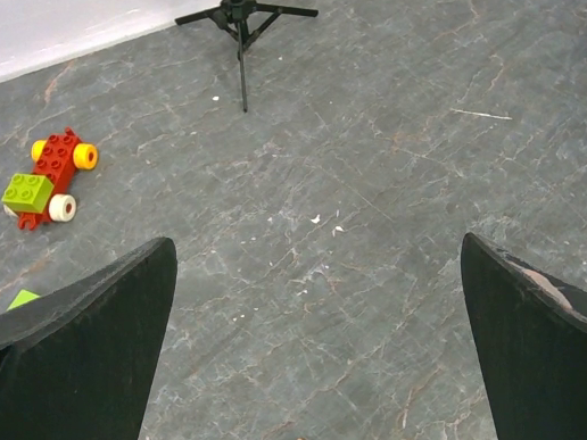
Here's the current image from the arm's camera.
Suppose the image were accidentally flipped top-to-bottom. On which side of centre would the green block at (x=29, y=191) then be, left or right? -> left
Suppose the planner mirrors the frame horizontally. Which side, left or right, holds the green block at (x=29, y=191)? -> right
